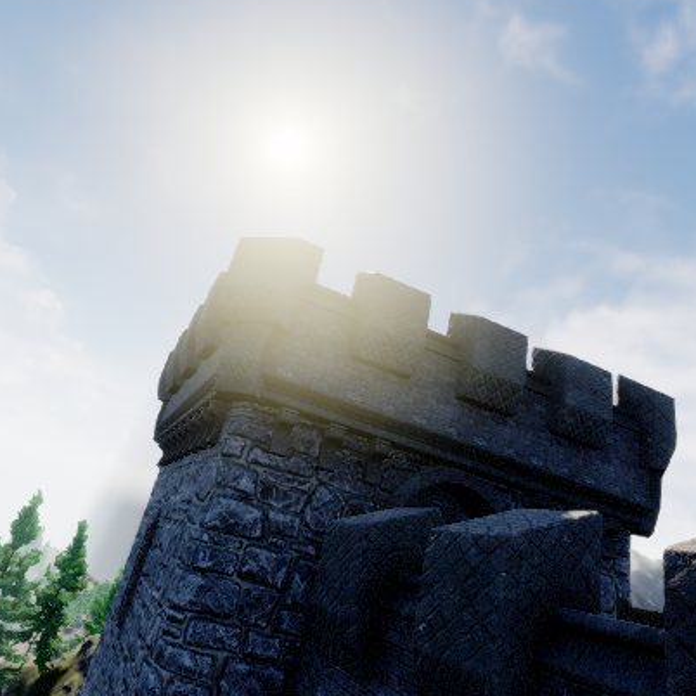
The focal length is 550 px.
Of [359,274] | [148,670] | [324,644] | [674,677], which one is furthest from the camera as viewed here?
[359,274]

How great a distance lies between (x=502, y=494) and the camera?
12.6 meters

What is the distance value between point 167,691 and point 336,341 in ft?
20.7

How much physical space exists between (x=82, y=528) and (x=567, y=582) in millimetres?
41663

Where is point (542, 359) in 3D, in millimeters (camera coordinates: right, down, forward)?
(4714, 169, 13815)

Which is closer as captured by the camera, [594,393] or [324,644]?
[324,644]

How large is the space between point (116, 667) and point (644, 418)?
43.6 ft

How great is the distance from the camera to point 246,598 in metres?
9.87

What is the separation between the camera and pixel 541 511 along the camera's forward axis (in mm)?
6799

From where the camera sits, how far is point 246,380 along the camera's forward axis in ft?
33.6

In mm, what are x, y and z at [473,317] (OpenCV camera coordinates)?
(2761, -757, 12409)

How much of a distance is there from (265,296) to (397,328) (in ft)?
8.98

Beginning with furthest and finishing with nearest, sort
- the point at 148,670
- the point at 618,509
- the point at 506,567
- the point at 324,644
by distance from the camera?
the point at 618,509 → the point at 148,670 → the point at 324,644 → the point at 506,567

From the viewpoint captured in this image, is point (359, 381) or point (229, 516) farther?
point (359, 381)

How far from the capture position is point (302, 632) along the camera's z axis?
10142 millimetres

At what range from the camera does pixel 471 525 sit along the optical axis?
21.4 ft

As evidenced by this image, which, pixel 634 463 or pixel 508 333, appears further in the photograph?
pixel 634 463

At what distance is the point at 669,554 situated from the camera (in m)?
4.08

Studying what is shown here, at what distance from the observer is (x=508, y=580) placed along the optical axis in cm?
549

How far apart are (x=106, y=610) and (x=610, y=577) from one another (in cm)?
5337

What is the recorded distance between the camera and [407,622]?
7.47m

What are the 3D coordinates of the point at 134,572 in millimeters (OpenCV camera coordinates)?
(-5321, 5419, 14284)

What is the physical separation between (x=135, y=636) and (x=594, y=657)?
9774mm
